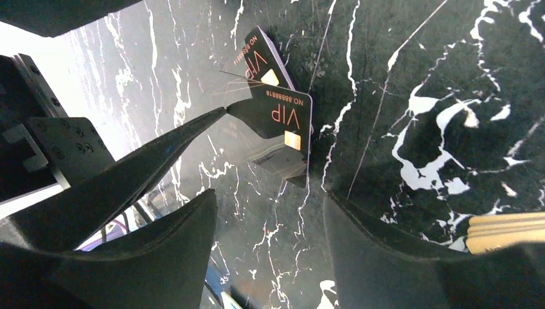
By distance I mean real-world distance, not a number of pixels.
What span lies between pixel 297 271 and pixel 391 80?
0.15 metres

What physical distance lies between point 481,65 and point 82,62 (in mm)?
495

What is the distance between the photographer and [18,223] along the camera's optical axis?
86 millimetres

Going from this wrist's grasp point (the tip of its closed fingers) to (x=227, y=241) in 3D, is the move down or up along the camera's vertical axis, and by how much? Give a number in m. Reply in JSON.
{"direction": "down", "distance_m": 0.065}

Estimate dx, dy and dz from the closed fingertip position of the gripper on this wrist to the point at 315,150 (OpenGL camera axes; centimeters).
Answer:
(2.4, 2.2, 0.0)

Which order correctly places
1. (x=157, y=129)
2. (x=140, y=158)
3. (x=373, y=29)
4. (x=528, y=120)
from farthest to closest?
(x=157, y=129), (x=140, y=158), (x=373, y=29), (x=528, y=120)

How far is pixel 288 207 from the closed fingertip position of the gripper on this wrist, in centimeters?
4.0

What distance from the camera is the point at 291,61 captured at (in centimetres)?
13.9

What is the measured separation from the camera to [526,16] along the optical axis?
76mm

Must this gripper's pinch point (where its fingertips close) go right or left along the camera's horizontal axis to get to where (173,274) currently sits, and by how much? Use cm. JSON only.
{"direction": "left", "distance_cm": 2.8}

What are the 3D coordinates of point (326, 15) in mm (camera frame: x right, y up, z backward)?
(23, 60, -117)

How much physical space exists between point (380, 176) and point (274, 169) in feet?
0.23

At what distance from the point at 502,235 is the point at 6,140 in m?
0.21

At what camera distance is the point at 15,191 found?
0.395ft

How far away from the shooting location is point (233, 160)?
21.1 cm

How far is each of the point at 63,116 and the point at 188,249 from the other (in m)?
0.13

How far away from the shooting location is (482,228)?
102 millimetres

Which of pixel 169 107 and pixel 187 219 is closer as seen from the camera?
pixel 187 219

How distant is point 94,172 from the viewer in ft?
0.50

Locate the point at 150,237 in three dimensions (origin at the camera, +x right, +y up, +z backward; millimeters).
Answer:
(-35, -23, -80)

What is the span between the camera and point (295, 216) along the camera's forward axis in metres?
0.18

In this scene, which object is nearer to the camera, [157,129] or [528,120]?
[528,120]

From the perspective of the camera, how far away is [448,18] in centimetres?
8.8

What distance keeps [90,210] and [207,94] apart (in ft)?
0.39

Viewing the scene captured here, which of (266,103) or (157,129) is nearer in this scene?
(266,103)

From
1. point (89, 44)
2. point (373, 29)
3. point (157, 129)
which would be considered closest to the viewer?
point (373, 29)

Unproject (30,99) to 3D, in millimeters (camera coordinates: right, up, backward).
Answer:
(-133, 32, -151)
